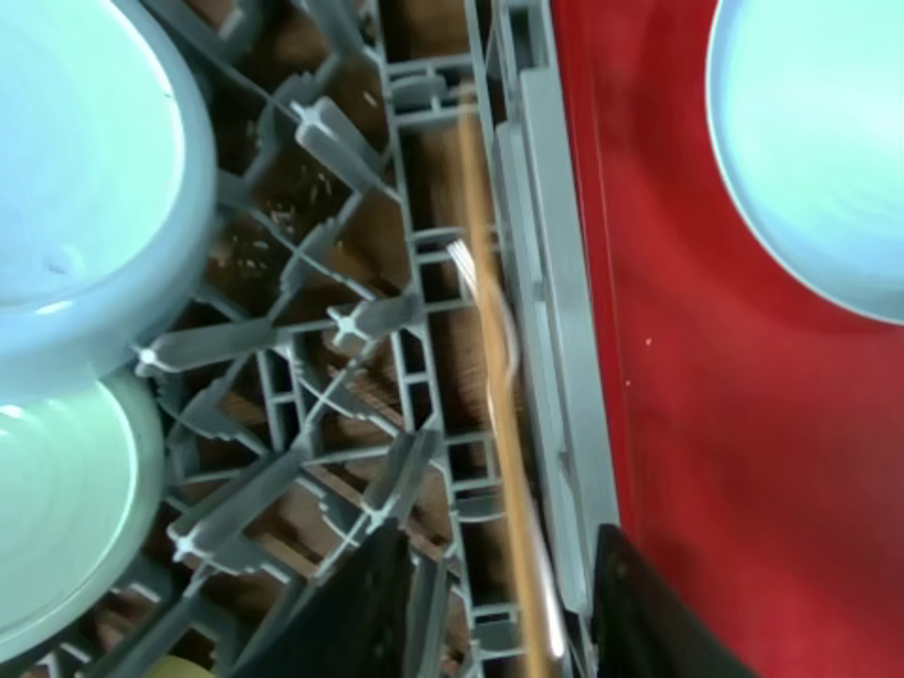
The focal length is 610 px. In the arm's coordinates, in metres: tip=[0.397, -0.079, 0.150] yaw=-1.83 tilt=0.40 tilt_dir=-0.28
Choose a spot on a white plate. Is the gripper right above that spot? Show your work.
White plate: pixel (31, 481)
Where the gripper would land: (497, 411)
Offset right in the image ~ -0.126 m
Offset up in the image ~ -0.009 m
Image right, in the arm's axes = (cos(yaw), sin(yaw)) = (cos(-1.83), sin(-1.83)) = (-0.256, -0.967)
Image up, in the arm's axes = (-sin(yaw), cos(yaw)) = (0.967, -0.256)
Move = offset right * image right + offset up * image up = -0.126 * (-0.256, -0.967) + (-0.009) * (0.967, -0.256) = (0.024, 0.124) m
New position = tip + move = (0.397, -0.079) + (0.024, 0.124) = (0.421, 0.045) m
Length of the move = sqrt(0.024**2 + 0.124**2) = 0.126 m
Lined up (within 0.02 m)? 0.126 >= 0.02, so no
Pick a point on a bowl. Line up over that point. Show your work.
Bowl: pixel (59, 149)
Where the gripper would land: (497, 411)
Offset right in the image ~ -0.095 m
Offset up in the image ~ 0.072 m
Image right, in the arm's axes = (cos(yaw), sin(yaw)) = (cos(-1.83), sin(-1.83)) = (-0.256, -0.967)
Image up, in the arm's axes = (-sin(yaw), cos(yaw)) = (0.967, -0.256)
Move = offset right * image right + offset up * image up = -0.095 * (-0.256, -0.967) + 0.072 * (0.967, -0.256) = (0.094, 0.073) m
New position = tip + move = (0.397, -0.079) + (0.094, 0.073) = (0.491, -0.006) m
Length of the move = sqrt(0.094**2 + 0.073**2) = 0.119 m
Lined up already (within 0.02 m)? 0.119 >= 0.02, so no
